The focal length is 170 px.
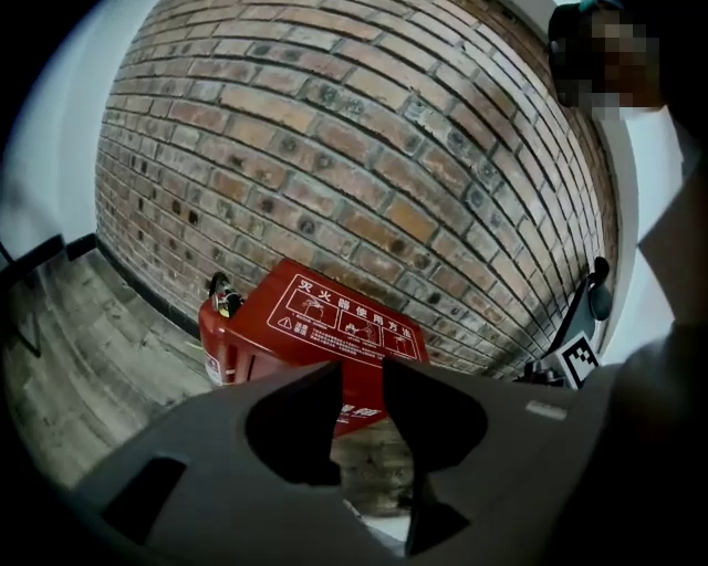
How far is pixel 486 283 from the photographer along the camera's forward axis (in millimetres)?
384

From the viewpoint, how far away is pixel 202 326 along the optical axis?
0.870ft

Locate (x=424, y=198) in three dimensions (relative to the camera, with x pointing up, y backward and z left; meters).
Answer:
(0.160, -0.291, -0.131)

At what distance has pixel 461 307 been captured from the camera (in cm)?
42.3

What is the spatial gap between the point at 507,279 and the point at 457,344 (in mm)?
269

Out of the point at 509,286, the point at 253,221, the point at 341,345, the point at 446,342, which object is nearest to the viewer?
the point at 341,345

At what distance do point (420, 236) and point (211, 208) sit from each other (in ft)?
1.542

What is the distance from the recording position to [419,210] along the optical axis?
0.303 meters

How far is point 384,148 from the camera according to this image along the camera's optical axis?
249 mm

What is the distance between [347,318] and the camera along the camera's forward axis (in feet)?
0.955

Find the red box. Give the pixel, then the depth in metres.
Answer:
[331,326], 0.259 metres

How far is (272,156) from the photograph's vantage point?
0.251 m

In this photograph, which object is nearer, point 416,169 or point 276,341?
point 276,341

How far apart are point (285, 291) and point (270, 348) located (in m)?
0.104

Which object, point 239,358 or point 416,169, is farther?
point 416,169

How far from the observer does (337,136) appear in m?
0.239

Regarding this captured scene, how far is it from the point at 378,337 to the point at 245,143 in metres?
0.457

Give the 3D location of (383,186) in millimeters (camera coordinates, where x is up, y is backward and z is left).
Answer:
(176, -283, -50)
